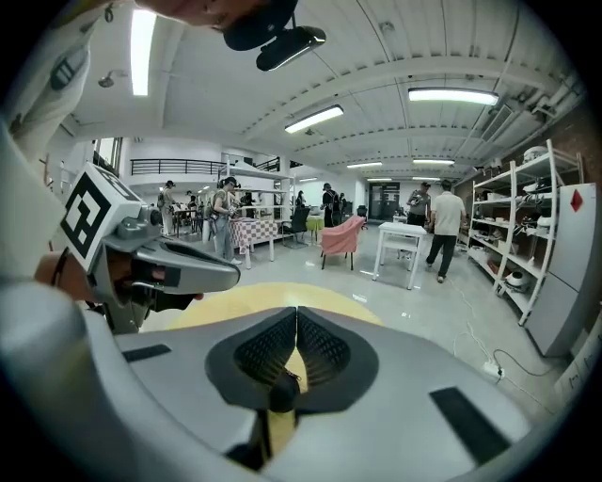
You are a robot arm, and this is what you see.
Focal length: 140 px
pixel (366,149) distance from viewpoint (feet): 12.5
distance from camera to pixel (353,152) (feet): 13.9
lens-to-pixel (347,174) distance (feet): 18.1
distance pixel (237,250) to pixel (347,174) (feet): 16.8
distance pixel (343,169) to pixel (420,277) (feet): 16.6
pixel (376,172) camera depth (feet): 17.5
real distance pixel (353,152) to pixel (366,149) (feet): 1.7
